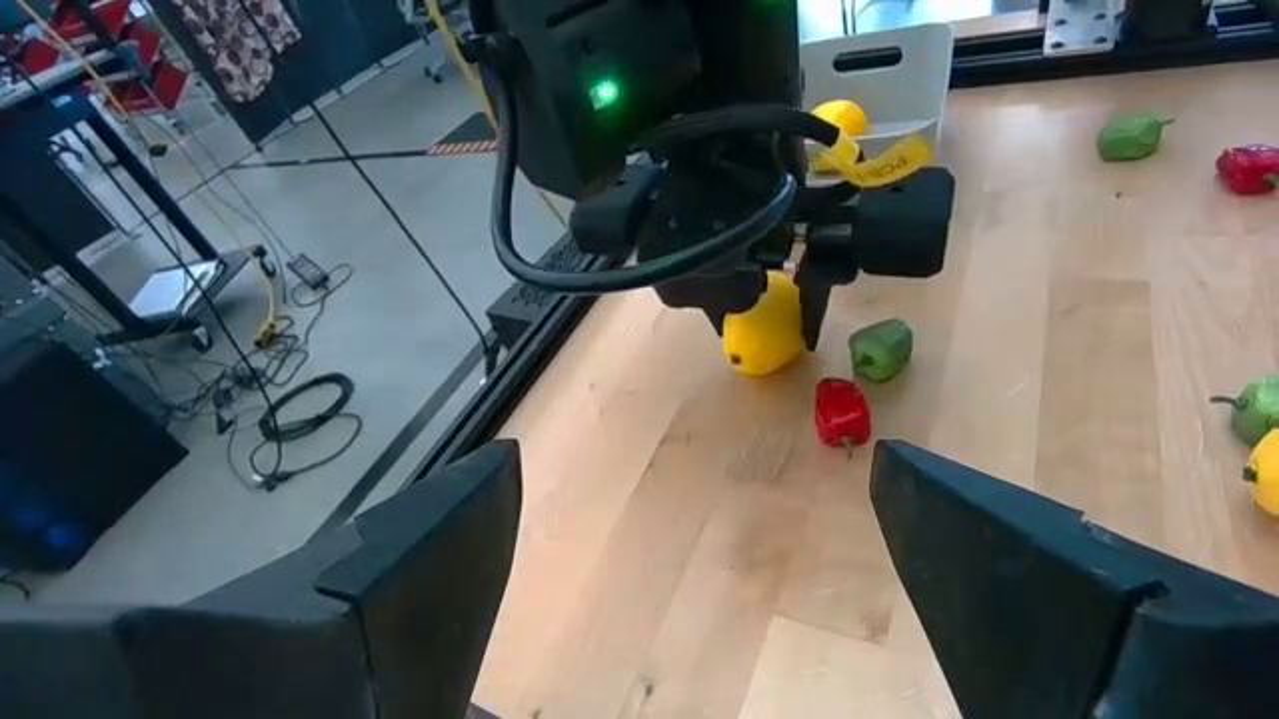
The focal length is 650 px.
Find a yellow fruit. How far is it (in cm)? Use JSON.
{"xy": [762, 330], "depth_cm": 36.6}
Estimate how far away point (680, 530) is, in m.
0.329
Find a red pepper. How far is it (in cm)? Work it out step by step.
Pixel: (842, 400)
Edge pixels: (843, 380), (843, 446)
Size in the image = 446 − 380 = 66 px
Physical size ≈ 3.4 cm
Distance from the camera = focal length × physical size ÷ size in the image = 650 × 3.4 ÷ 66 = 33.5 cm
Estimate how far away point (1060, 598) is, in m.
0.067
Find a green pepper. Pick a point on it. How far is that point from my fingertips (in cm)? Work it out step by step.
Where the fingertips would meet: at (705, 480), depth ≈ 11.0 cm
Green pepper: at (882, 342), depth ≈ 35.6 cm
Ahead = object depth − fingertip depth = 35.6 − 11.0 = 24.6 cm
Right of the fingertips ≈ 12.0 cm
Down from the fingertips ≈ -3.3 cm
Distance = √(ahead² + right² + down²) = √(24.6² + 12.0² + (-3.3)²) = 27.6 cm
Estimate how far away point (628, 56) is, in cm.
21.6
